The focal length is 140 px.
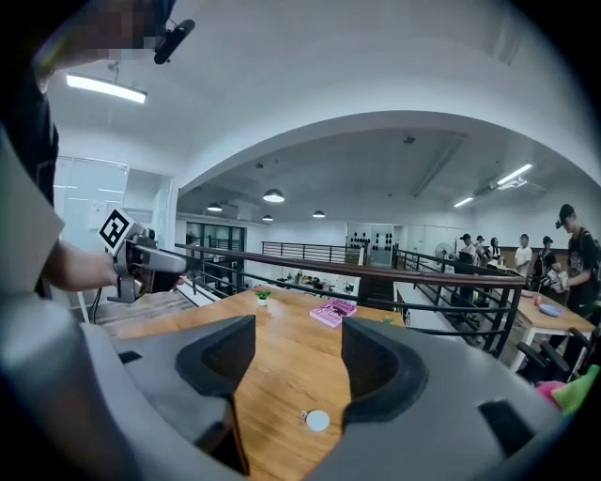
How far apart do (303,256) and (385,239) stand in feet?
14.932

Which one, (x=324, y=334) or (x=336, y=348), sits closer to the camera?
(x=336, y=348)

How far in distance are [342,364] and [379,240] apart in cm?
801.0

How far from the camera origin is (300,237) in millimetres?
7585

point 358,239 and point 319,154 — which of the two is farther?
point 358,239

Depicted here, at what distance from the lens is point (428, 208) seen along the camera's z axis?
15.144 feet

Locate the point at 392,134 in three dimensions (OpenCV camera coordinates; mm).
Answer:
(1859, -2277, 2147)

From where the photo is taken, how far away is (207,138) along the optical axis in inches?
73.68

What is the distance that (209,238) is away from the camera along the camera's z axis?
6.002m

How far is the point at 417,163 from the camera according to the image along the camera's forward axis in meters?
2.871

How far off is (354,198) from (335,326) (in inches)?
242.85

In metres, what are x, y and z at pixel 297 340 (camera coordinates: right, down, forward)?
(-0.014, 0.373, 0.504)

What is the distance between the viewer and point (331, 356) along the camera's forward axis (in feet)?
1.368

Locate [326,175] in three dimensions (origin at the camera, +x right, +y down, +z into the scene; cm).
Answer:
(84.3, -234.4, 432.5)

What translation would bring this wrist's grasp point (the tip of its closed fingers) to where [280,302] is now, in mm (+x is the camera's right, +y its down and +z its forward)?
(-119, 292, 738)

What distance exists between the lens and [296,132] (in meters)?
1.088

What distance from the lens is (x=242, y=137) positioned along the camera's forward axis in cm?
137.3

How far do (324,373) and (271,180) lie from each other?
546.1 centimetres

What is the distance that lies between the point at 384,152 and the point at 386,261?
5892 millimetres

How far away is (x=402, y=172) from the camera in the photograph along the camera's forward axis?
346.8 centimetres

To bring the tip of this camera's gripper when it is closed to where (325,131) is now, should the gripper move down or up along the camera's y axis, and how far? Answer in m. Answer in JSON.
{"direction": "up", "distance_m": 1.071}

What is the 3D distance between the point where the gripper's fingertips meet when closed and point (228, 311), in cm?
73.1

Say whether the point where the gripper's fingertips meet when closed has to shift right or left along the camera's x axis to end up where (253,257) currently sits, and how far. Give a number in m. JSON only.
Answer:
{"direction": "left", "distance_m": 0.461}

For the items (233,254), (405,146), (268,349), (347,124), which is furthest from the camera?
(405,146)

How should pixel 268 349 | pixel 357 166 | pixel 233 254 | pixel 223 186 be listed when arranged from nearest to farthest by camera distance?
1. pixel 268 349
2. pixel 233 254
3. pixel 357 166
4. pixel 223 186

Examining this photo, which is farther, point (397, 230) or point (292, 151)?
point (397, 230)

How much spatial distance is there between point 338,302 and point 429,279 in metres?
0.602
